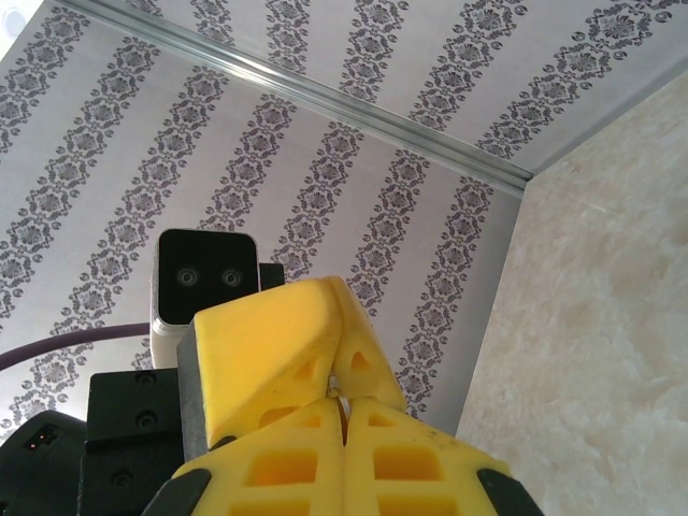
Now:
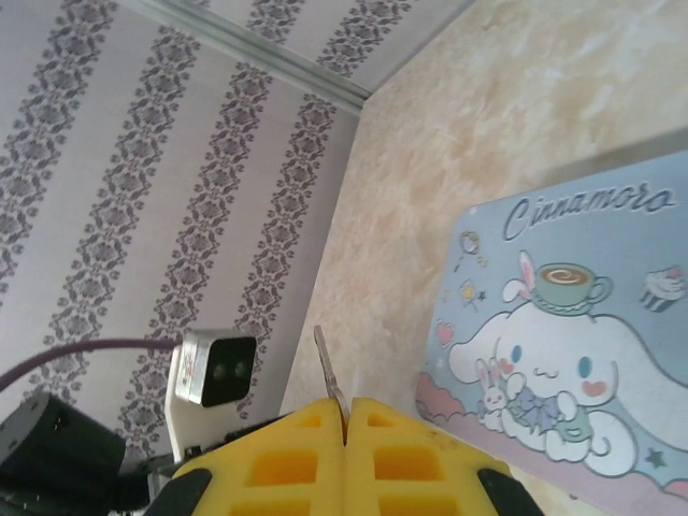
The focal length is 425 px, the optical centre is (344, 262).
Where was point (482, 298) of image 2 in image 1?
out of view
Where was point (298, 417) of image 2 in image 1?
on the gripper
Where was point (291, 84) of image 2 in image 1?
[448, 167]
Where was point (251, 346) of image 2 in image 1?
moved
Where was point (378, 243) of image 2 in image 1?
[566, 338]
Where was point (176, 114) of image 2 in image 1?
[339, 198]
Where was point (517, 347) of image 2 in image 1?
out of view
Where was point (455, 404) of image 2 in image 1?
out of view
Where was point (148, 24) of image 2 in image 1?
[321, 121]
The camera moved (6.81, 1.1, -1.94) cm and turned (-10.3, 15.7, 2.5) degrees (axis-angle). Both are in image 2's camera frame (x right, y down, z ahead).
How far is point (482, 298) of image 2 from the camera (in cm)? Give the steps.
Match in image 1: out of view, so can't triangulate
Estimated depth ≈ 22.4 cm
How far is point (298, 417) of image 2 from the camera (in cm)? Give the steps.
Match in image 1: it moves with the camera, so can't triangulate
Estimated depth ≈ 8.1 cm
